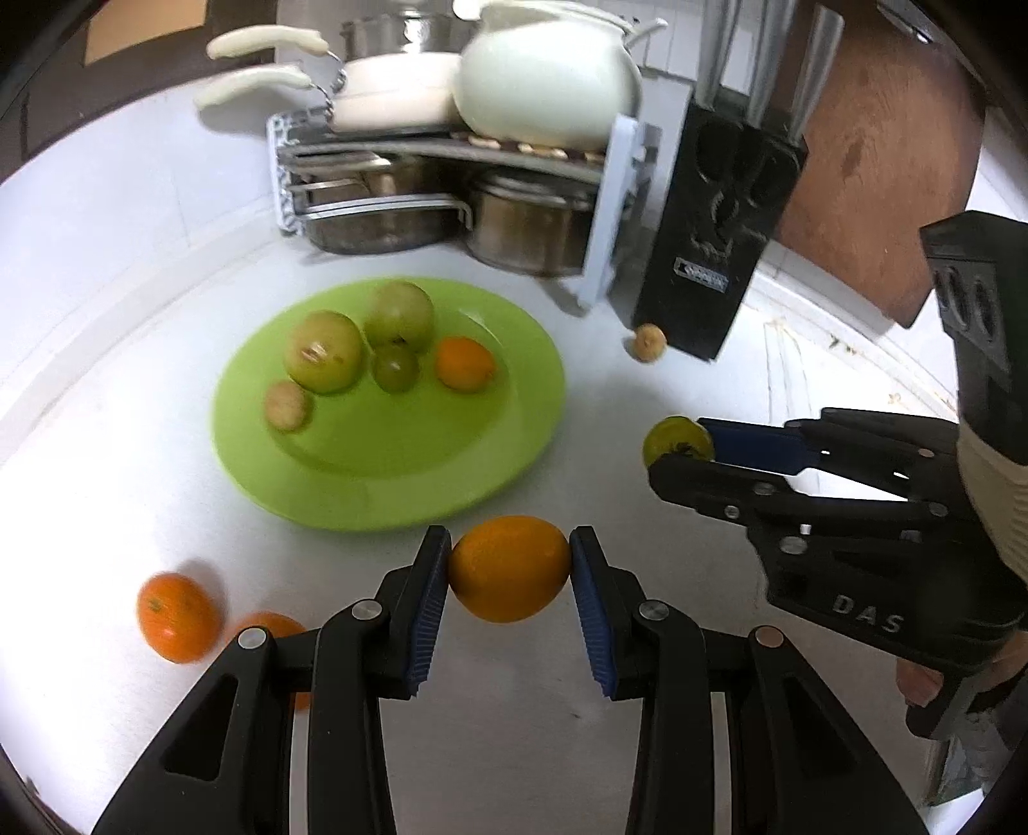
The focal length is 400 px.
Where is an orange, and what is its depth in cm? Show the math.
Position in the image: (463, 363)
Edges: (436, 350), (492, 380)
Size in the image = √((492 - 436)² + (380 - 350)²) = 64 px
Real size ≈ 3.7 cm
Depth = focal length × real size / size in the image = 400 × 3.7 / 64 = 23.1 cm
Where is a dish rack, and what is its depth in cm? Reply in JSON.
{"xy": [417, 202], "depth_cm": 31.2}
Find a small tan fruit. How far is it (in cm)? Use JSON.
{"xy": [648, 342], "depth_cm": 27.7}
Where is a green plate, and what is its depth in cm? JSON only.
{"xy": [412, 476], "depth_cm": 18.8}
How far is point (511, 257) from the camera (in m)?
0.349
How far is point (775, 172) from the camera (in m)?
0.164
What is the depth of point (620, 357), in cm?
28.9
